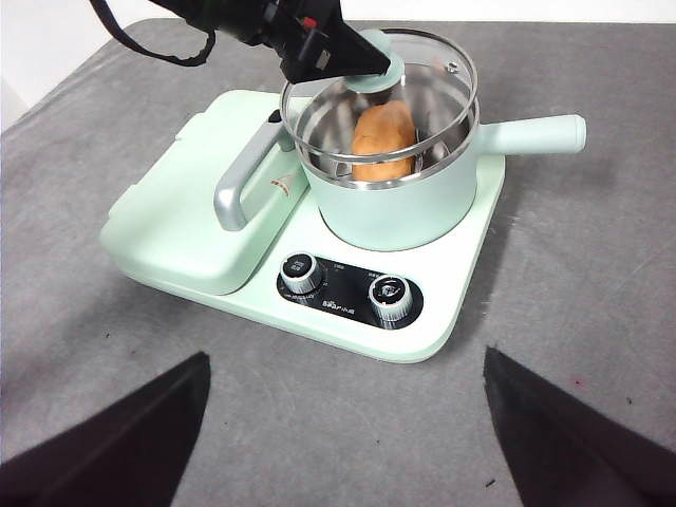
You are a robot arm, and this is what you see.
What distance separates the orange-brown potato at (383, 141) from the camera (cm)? 39.3 cm
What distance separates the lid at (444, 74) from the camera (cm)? 41.1 cm
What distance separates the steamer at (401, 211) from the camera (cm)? 38.3 cm
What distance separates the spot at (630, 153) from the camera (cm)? 51.0 cm
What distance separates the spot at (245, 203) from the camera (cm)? 43.4 cm
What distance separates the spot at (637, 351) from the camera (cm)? 38.4 cm
